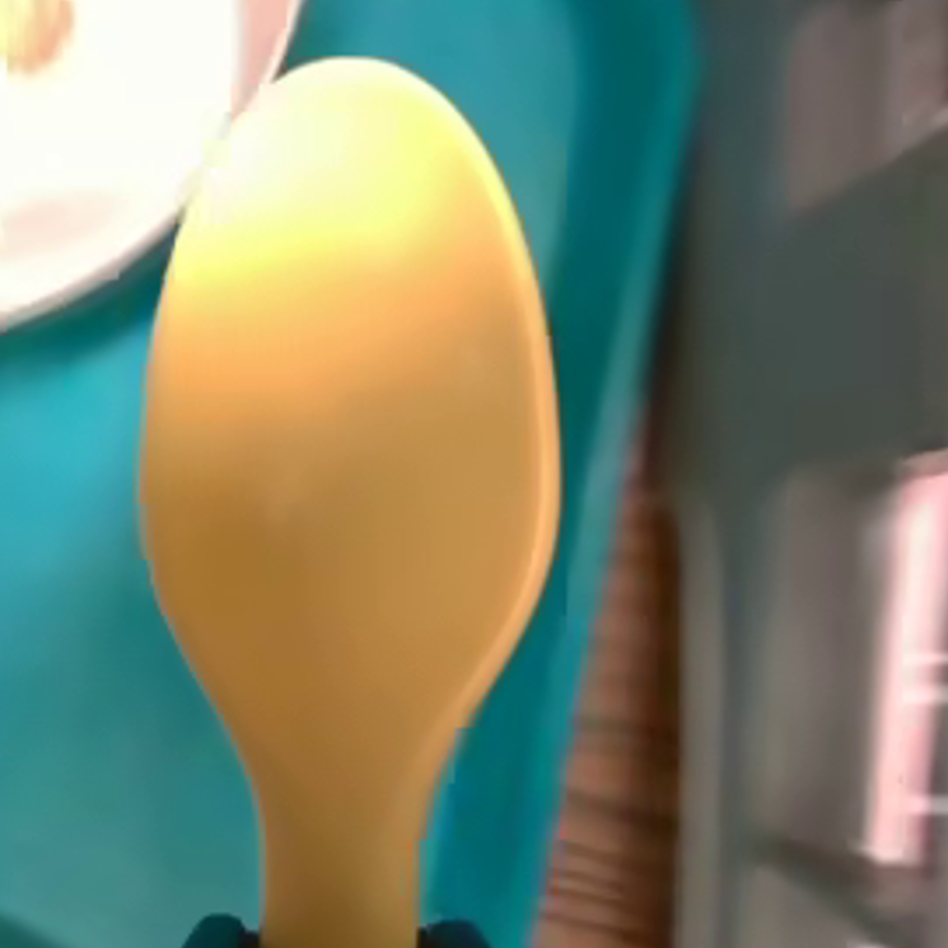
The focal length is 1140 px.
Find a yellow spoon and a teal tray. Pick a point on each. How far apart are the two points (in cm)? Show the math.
Yellow spoon: at (351, 470), depth ~ 9.1 cm
Teal tray: at (64, 750), depth ~ 20.9 cm
Difference in the image plane ~ 6.5 cm
Depth difference = 20.9 - 9.1 = 11.8 cm
Total distance = sqrt(difference in the image plane**2 + depth difference**2) = sqrt(6.5**2 + 11.8**2) = 13.5 cm
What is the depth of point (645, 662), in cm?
21.1
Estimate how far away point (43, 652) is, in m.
0.209
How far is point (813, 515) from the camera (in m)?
0.152
